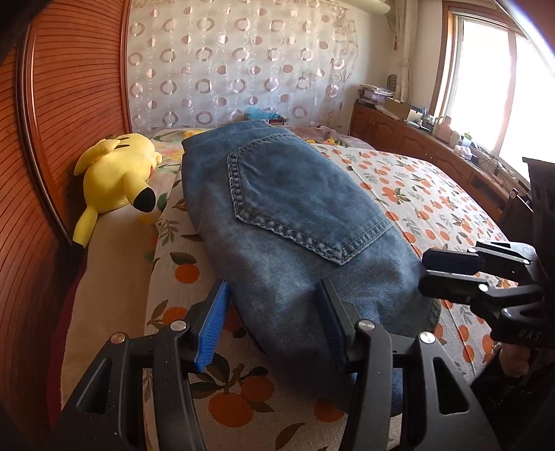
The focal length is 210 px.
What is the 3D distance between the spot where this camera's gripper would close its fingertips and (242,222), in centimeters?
4.5

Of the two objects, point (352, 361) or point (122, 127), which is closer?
point (352, 361)

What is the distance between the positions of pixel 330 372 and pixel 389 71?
267.1 centimetres

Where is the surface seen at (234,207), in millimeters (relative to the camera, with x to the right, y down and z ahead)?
(-26, -17, 143)

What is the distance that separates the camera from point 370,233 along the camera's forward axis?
0.136 m

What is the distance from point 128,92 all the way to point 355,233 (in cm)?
209.8

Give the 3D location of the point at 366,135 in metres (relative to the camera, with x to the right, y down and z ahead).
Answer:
(0.936, -0.961, 1.820)

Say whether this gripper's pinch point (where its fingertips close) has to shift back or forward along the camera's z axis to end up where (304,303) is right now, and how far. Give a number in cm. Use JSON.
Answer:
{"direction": "back", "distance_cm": 2.5}

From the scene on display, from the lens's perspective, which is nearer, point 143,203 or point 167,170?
point 143,203

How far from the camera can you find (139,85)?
123.6 centimetres

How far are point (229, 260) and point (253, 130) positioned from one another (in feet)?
0.494

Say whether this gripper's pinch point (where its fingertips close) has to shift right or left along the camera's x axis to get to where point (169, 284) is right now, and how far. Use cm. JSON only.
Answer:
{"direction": "left", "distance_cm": 8.0}

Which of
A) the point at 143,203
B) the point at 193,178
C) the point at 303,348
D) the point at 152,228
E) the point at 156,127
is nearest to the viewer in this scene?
the point at 303,348

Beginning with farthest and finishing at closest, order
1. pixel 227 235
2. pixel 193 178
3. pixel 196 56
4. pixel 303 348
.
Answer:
pixel 196 56
pixel 193 178
pixel 227 235
pixel 303 348

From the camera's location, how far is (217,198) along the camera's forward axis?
0.498 feet

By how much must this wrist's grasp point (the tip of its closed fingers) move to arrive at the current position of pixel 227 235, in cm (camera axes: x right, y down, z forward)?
(-2.8, -3.3, 0.2)

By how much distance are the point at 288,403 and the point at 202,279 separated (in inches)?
4.37

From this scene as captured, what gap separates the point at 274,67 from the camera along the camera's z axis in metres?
1.487

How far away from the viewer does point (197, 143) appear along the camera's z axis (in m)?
0.196

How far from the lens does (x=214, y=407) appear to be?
0.094 m

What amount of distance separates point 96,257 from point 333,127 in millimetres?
2234

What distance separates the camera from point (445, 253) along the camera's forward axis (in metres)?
0.121

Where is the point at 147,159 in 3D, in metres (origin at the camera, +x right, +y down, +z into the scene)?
(-0.386, -0.227, 0.552)

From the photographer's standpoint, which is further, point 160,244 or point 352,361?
point 160,244

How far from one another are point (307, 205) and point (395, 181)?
0.931 feet

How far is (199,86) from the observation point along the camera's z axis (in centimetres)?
144.5

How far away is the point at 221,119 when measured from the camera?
171.6 cm
